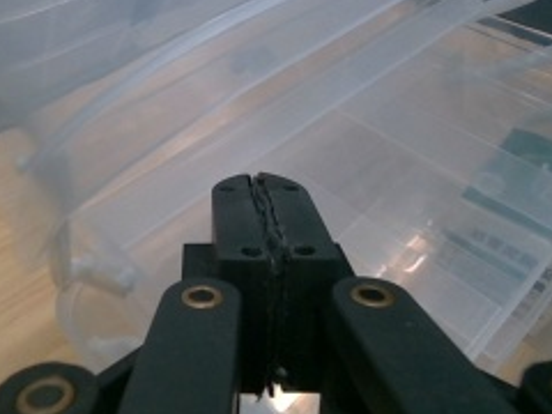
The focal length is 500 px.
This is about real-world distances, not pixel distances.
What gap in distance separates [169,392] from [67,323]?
287 millimetres

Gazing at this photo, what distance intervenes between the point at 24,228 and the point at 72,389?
0.347m

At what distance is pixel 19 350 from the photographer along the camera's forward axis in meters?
0.305

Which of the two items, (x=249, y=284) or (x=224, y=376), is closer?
(x=224, y=376)

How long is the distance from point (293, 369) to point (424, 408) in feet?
0.107

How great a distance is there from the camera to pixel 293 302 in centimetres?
8.3

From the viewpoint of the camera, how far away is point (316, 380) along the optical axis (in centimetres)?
8.6

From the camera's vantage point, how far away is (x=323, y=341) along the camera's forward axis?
0.083m

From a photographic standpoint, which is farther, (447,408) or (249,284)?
(249,284)

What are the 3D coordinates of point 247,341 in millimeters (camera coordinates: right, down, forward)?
(-5, 22, 83)

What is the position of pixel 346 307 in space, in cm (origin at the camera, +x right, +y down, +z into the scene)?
(0.9, 1.4, 7.3)

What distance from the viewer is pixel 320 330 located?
0.083 m

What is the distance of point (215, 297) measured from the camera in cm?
7.4

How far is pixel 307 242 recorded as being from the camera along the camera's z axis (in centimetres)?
8.8

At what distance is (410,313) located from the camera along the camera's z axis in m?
0.072

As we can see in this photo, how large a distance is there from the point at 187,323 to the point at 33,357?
0.287m

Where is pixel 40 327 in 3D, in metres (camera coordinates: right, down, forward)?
(-0.157, 0.081, 0.316)

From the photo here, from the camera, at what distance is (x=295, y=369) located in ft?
0.278
